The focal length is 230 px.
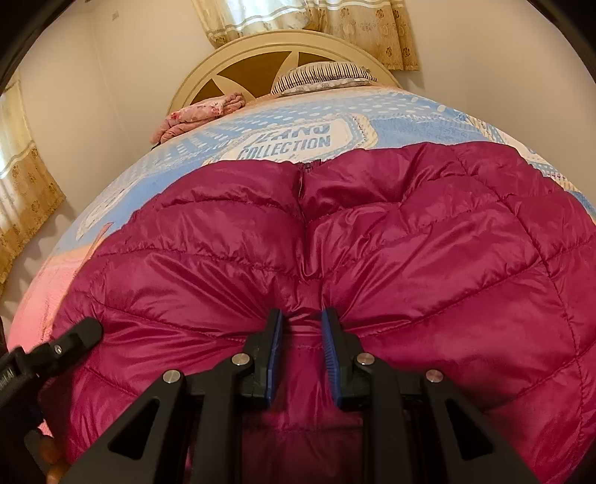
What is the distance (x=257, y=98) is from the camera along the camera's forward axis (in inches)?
48.51

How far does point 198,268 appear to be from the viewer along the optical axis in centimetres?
12.0

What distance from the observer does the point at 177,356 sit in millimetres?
99

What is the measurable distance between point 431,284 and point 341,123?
41.7 centimetres

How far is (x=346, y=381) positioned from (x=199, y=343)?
7.8 centimetres

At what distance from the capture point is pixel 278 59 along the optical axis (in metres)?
1.078

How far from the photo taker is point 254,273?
0.124 meters

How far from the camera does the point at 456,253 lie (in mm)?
106

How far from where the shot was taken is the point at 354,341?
86 millimetres

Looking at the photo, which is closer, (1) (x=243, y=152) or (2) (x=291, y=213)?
(2) (x=291, y=213)

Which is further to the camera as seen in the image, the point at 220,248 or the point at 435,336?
the point at 220,248

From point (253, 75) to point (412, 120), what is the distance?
134.6cm

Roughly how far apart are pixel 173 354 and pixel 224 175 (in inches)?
5.05

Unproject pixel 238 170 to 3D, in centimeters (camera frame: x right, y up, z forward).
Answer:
(-4.7, 6.5, 16.3)

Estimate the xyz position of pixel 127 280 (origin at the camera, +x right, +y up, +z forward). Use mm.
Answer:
(-111, -16, 116)

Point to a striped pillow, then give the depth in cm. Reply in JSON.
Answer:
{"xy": [323, 76], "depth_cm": 96.8}

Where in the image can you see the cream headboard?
(261, 55)

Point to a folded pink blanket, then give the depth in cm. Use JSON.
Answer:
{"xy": [197, 115], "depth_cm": 98.4}

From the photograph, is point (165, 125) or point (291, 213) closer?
point (291, 213)

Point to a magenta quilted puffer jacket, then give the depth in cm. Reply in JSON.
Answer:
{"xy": [372, 231], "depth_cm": 13.3}

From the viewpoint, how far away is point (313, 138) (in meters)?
0.362
